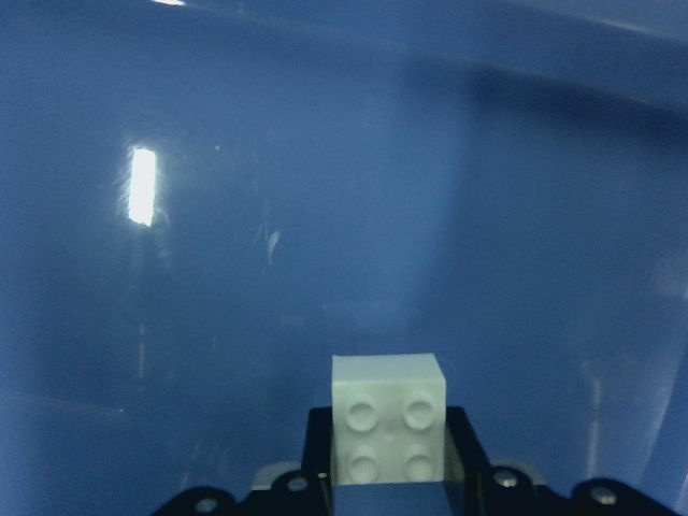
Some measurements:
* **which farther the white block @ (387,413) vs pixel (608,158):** pixel (608,158)
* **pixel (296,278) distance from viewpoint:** 0.171 m
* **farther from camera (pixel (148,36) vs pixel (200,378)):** pixel (200,378)
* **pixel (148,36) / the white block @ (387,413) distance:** 0.133 m
